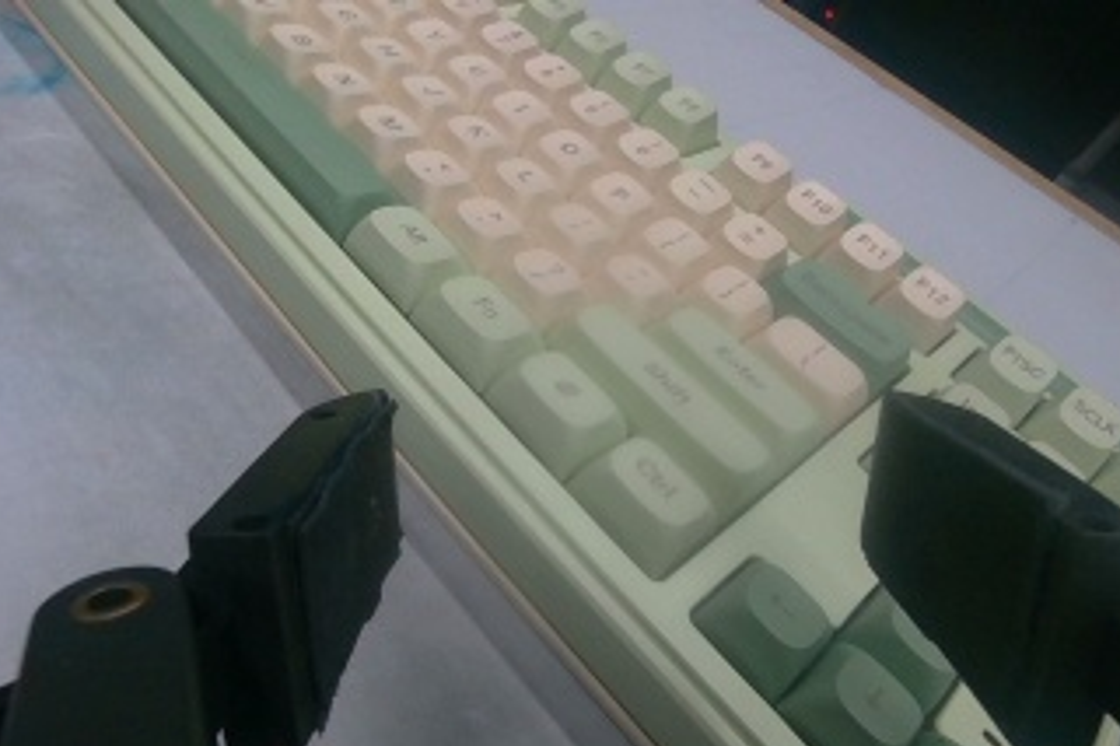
shallower of the keyboard at [631, 316] and the Ctrl key at [631, 488]	Ctrl key
the Ctrl key at [631, 488] est. width (cm)	2.2
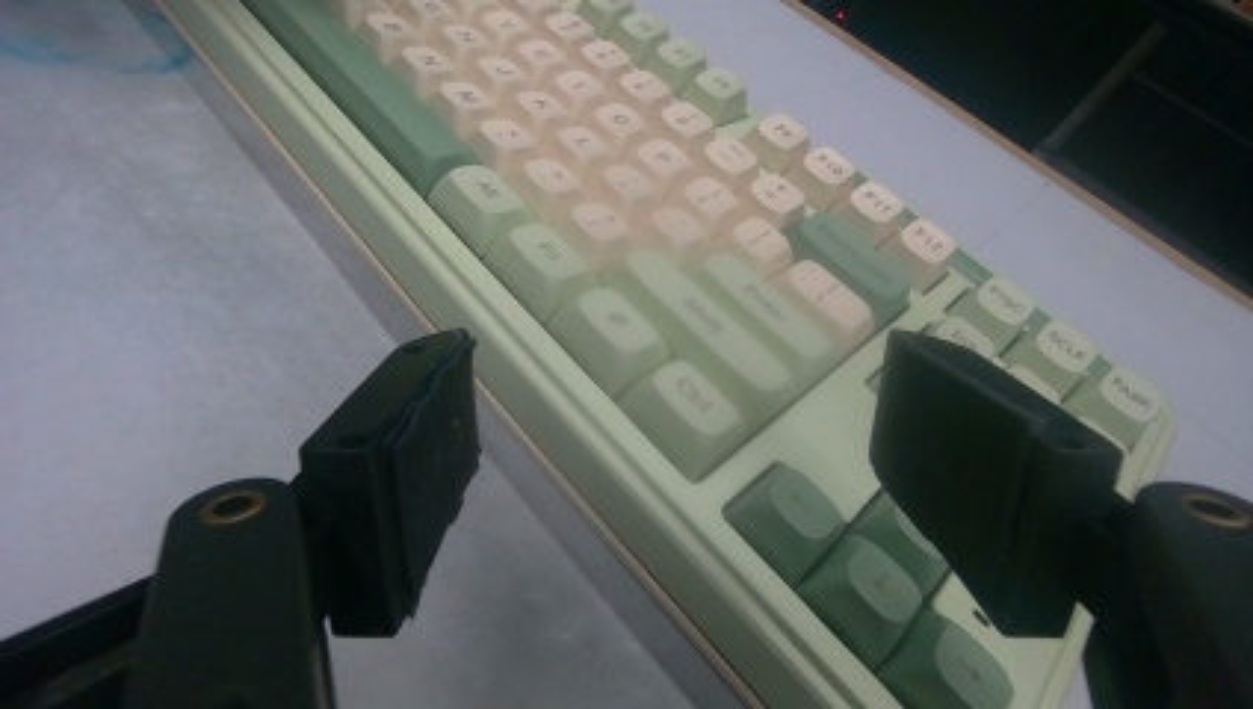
shallower of the Ctrl key at [684, 415] and the green space bar at [403, 125]	Ctrl key
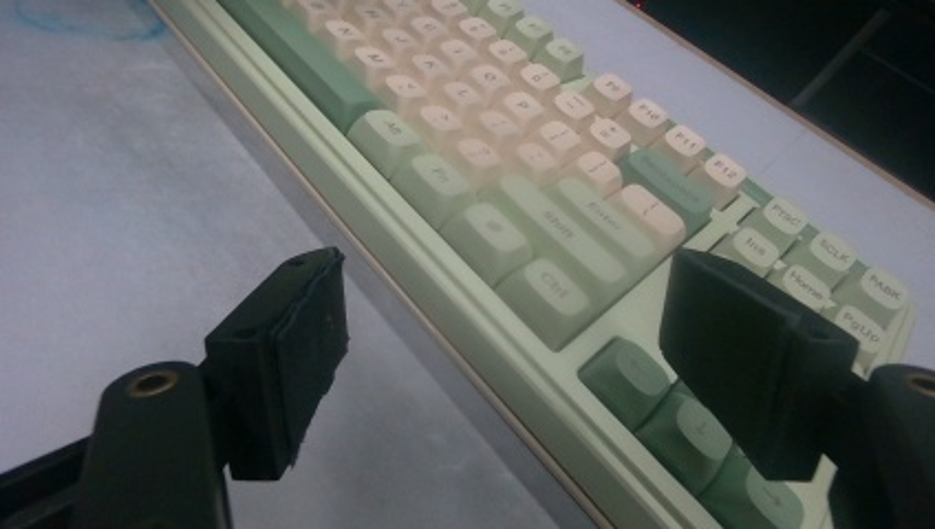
shallower of the green space bar at [323, 78] and the Ctrl key at [541, 292]	Ctrl key
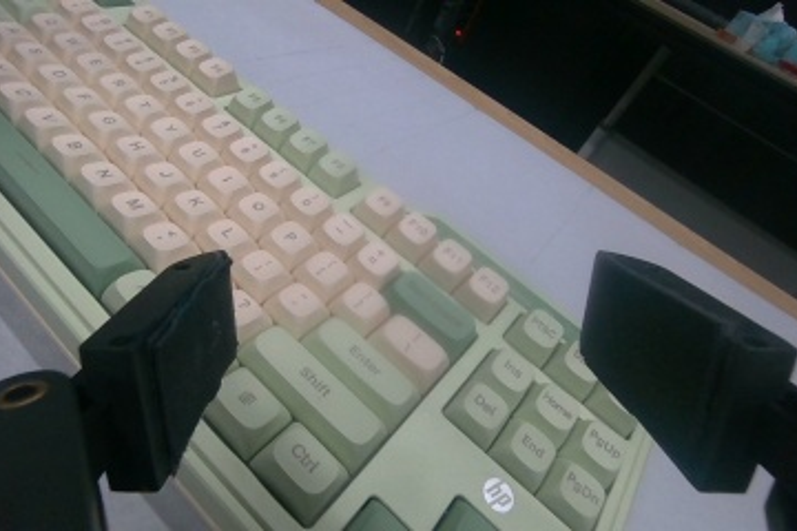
shallower of the Ctrl key at [295, 465] and the green space bar at [83, 240]	Ctrl key
